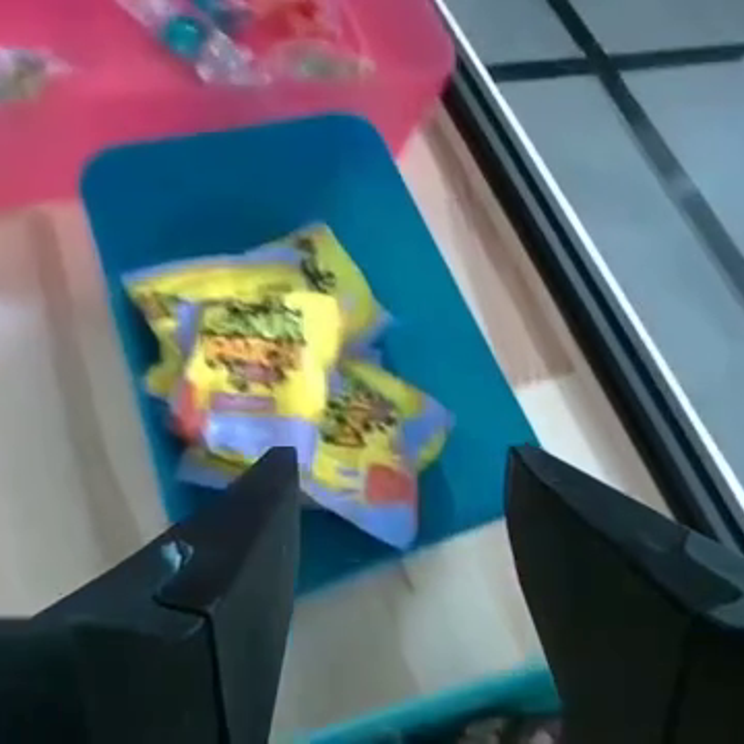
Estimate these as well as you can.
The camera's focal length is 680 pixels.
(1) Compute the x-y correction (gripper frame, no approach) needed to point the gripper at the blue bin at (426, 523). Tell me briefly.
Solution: Shift 1.8 cm right and 10.2 cm down.
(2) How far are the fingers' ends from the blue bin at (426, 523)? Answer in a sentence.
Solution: Distance from the claw tips to the blue bin at (426, 523) is estimated at 17.6 cm.
